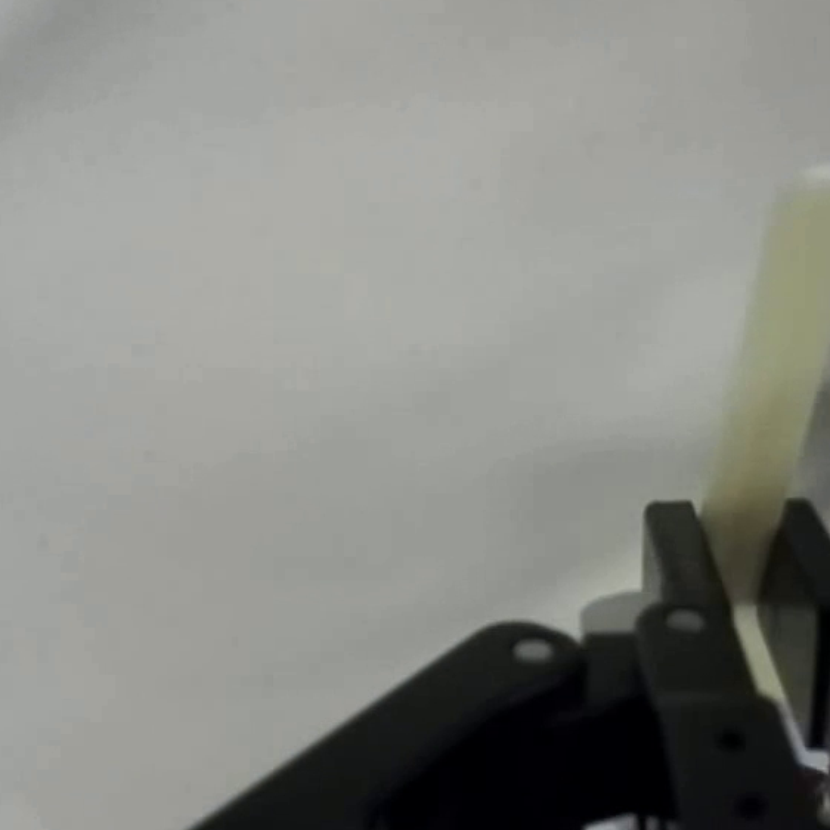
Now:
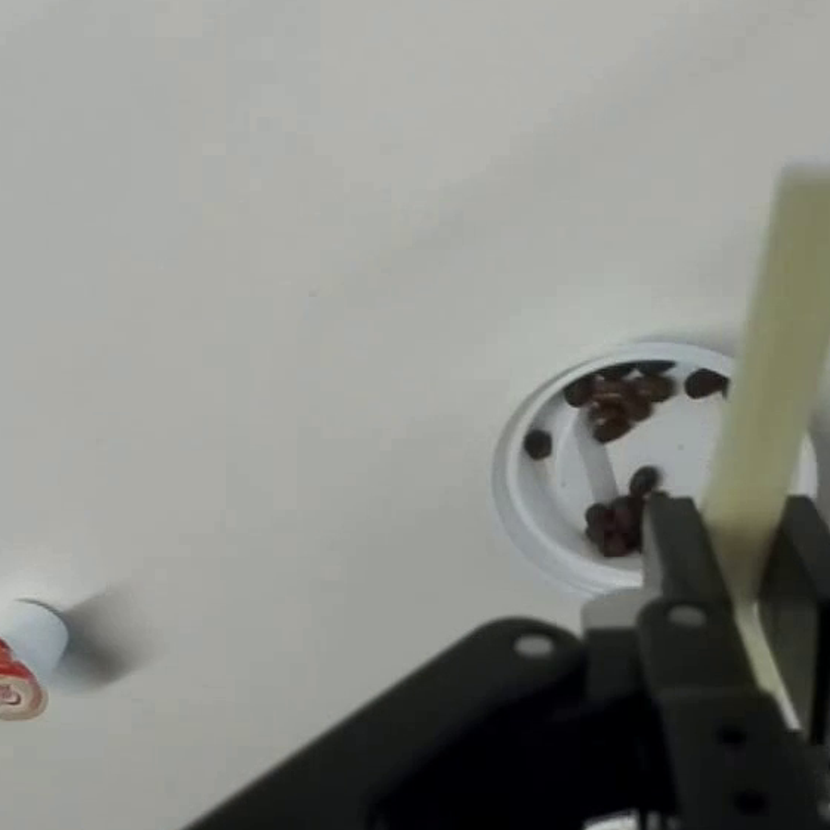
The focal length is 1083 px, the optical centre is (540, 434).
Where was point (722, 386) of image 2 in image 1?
hidden
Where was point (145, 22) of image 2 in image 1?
[2, 459]
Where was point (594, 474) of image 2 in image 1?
hidden
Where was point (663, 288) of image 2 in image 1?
hidden
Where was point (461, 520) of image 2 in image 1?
hidden
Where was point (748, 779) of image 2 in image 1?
on the gripper
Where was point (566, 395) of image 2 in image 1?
hidden
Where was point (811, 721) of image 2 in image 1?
on the gripper
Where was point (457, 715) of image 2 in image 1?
on the gripper
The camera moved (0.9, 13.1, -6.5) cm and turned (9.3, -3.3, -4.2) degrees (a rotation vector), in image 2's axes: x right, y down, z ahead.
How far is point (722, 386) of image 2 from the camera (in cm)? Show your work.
Match in image 1: hidden, so can't triangulate
Depth by eye ≈ 31.5 cm
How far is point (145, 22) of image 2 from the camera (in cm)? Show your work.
Match in image 1: (2, 459)
Lens distortion: small
With the camera's turn undone = (2, 459) rotated by (-9.3, 3.3, 4.2) degrees = (64, 597)
Shift in y = 597 − 22 = 575 px
Pixels from centre = 597 − 434 = 163 px
Depth = (focal length × move down − pixels from centre × move ahead) / shift = (1083 × 13.1 − 163 × (-6.5)) / 575 = (14187.3 − (-1059.5)) / 575 = 15246.8 / 575 = 26.5 cm
